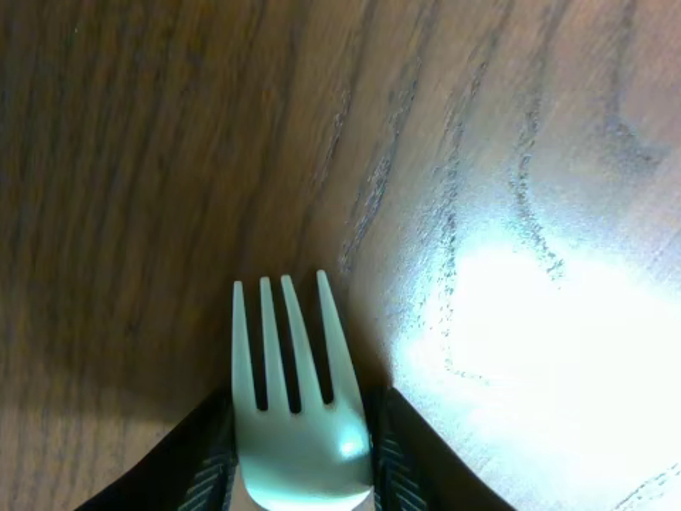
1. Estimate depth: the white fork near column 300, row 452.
81 millimetres
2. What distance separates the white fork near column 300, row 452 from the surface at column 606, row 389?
62 millimetres
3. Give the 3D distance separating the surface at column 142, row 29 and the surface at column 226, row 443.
69 millimetres
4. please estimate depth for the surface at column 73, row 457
95 millimetres
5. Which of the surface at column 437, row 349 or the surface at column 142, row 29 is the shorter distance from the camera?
the surface at column 142, row 29
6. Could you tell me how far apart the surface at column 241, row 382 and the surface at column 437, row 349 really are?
37 millimetres
